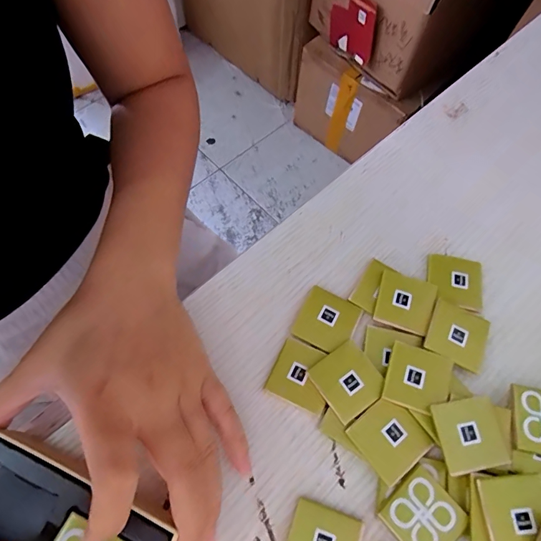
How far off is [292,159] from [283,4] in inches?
15.24

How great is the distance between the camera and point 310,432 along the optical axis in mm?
236

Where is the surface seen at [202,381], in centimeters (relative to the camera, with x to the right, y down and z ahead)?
(-3.7, 6.1, 22.5)

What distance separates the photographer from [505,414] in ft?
0.766

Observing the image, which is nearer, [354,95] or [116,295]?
[116,295]

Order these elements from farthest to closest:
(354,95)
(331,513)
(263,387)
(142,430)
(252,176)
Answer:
(252,176), (354,95), (263,387), (331,513), (142,430)

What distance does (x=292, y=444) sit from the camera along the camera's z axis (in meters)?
0.234

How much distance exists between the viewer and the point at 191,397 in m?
0.215

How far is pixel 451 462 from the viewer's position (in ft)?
0.718

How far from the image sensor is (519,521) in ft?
0.678

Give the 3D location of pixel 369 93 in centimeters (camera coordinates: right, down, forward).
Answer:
(24.4, -43.7, 101.4)

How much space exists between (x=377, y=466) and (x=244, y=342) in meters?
0.102

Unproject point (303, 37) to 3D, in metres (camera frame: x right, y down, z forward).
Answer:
(0.087, -0.610, 1.077)

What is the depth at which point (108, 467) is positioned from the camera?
16.8 centimetres

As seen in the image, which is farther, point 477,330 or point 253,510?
point 477,330

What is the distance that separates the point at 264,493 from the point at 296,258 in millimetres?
145

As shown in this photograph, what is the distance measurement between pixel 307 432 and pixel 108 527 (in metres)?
0.112

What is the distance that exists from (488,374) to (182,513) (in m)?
0.196

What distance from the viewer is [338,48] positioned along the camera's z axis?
3.333ft

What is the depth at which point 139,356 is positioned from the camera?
20.7 cm

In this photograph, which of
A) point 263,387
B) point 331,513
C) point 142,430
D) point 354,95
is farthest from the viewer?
point 354,95

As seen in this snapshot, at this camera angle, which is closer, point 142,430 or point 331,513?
point 142,430

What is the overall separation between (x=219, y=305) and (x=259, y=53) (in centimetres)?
111.7
